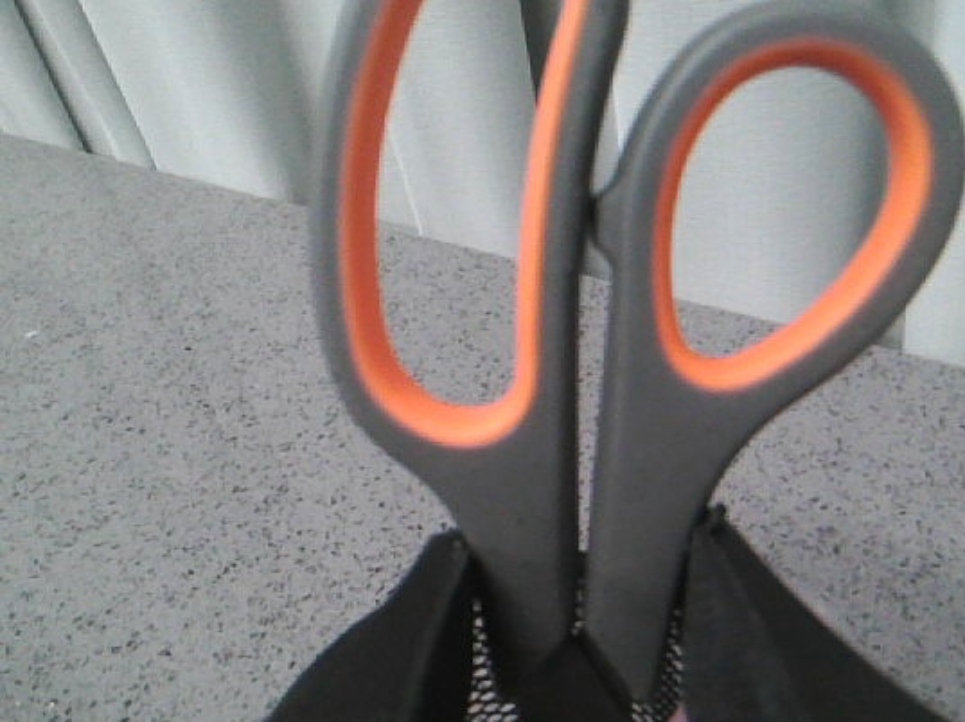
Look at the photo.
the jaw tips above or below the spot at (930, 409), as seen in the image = Below.
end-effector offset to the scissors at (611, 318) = Right 2 millimetres, up 41 millimetres and back 8 millimetres.
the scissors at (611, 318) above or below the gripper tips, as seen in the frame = Above.
